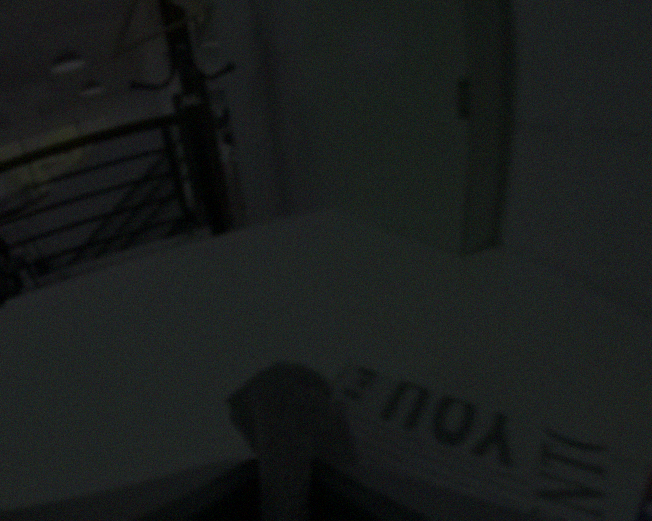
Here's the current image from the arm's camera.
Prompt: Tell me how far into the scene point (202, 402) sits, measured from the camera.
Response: 19.2 cm

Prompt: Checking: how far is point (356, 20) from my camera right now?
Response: 36.2 cm

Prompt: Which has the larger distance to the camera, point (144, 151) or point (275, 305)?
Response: Point (144, 151)

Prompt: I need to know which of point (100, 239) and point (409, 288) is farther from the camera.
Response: Point (100, 239)

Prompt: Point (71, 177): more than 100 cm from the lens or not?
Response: Yep

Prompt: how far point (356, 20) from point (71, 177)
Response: 282.9 cm

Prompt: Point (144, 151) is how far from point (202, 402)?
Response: 279.5 cm

